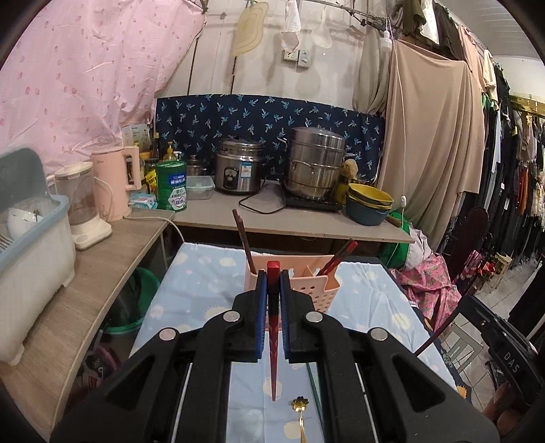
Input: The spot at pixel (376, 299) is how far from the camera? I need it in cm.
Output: 50.4 cm
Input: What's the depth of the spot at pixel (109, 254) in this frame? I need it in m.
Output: 0.427 m
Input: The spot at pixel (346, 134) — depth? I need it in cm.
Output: 117.6 cm
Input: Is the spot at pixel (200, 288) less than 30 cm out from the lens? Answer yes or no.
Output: No
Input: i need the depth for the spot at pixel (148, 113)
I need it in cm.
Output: 97.0 cm
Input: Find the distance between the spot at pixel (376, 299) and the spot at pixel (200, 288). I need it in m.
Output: 0.465 m
